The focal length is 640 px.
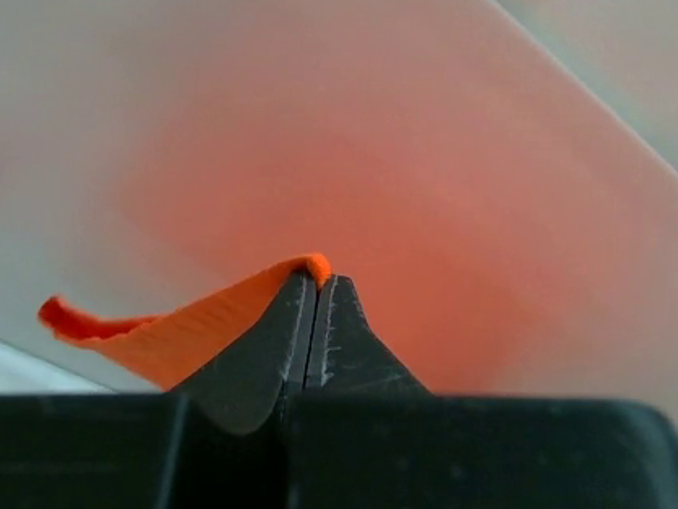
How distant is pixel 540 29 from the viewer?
1.400 ft

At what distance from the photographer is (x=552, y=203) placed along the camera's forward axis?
1.677ft

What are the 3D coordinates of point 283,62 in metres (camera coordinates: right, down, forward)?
(-0.039, -0.134, 0.437)

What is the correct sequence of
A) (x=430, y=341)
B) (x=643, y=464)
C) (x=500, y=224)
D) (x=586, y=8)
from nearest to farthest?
(x=643, y=464)
(x=586, y=8)
(x=500, y=224)
(x=430, y=341)

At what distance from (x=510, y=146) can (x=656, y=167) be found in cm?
11.9

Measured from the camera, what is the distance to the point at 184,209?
0.53 meters

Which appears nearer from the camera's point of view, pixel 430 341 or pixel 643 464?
pixel 643 464

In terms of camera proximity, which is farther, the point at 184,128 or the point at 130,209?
the point at 130,209

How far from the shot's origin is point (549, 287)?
0.57m

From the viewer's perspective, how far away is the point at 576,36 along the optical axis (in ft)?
1.42

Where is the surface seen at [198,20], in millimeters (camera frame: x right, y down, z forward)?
(-94, -157, 419)

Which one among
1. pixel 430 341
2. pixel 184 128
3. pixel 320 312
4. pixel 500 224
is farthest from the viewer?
pixel 430 341

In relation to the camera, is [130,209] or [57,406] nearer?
[57,406]

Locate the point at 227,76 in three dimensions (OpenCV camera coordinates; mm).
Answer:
(-79, -126, 445)

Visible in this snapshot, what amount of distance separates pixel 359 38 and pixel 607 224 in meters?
0.26

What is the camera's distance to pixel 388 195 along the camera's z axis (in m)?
0.51

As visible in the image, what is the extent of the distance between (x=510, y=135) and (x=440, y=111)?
0.190 feet

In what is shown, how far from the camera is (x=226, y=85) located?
0.45 m

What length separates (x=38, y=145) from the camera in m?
0.49

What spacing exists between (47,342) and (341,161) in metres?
0.37

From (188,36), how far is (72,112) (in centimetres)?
11.4

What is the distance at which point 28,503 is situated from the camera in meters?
0.03

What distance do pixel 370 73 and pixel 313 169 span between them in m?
0.09
